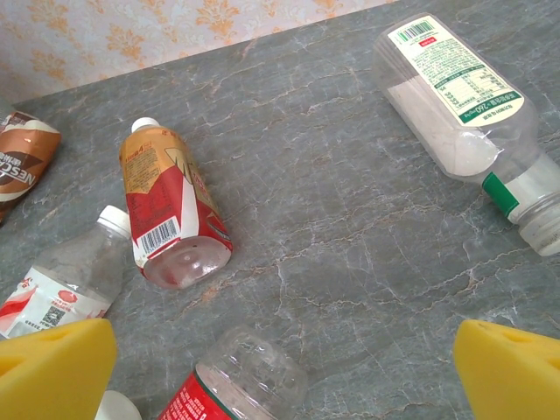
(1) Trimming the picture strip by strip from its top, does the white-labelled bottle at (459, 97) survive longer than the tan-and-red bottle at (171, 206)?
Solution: no
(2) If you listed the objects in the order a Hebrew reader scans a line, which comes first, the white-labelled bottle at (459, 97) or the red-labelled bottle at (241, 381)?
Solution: the white-labelled bottle
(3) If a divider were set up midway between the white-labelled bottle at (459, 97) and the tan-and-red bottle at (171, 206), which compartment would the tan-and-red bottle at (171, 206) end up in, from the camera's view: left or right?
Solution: left
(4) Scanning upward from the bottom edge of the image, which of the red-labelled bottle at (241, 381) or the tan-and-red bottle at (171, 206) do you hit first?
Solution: the red-labelled bottle
